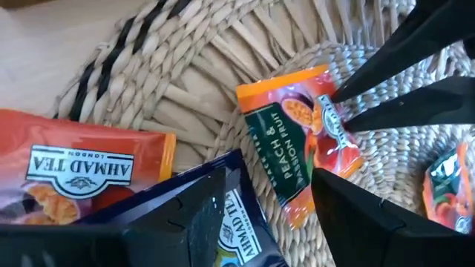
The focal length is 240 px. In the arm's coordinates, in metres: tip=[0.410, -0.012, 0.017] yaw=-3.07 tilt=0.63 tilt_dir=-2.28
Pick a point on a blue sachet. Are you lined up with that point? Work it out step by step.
Blue sachet: at (237, 215)
Spot straight below the gripper: (253, 176)
Gap right in the image ≈ -0.009 m
Gap up in the image ≈ -0.016 m
Image right, in the arm's axes = (cos(yaw), sin(yaw)) = (cos(-3.07), sin(-3.07)) = (-0.997, -0.072)
Image up, in the arm's axes = (-sin(yaw), cos(yaw)) = (0.072, -0.997)
Move = gap right × image right + gap up × image up = -0.009 × (-0.997, -0.072) + (-0.016) × (0.072, -0.997) = (0.008, 0.017) m
Goal = tip + move = (0.410, -0.012) + (0.008, 0.017) = (0.418, 0.005) m
Length of the move = √(0.008² + 0.017²) = 0.019 m
Lined up (within 0.02 m)? 0.019 < 0.02, so yes
